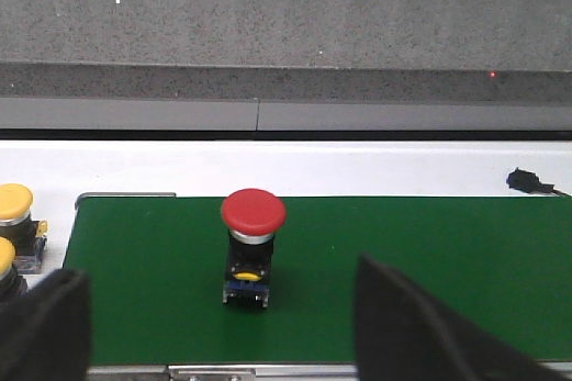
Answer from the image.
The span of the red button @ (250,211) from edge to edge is 38mm.
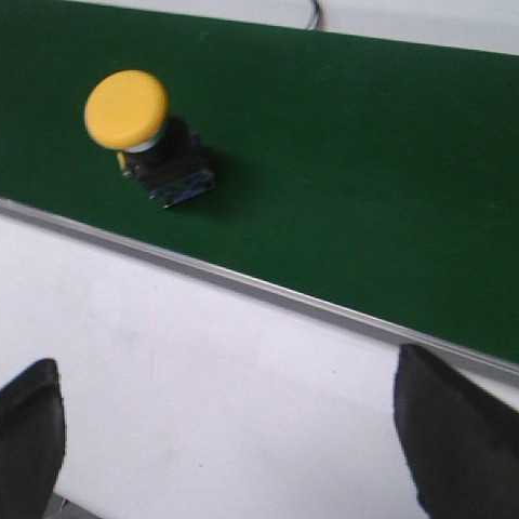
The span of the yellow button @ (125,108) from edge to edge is 34mm.
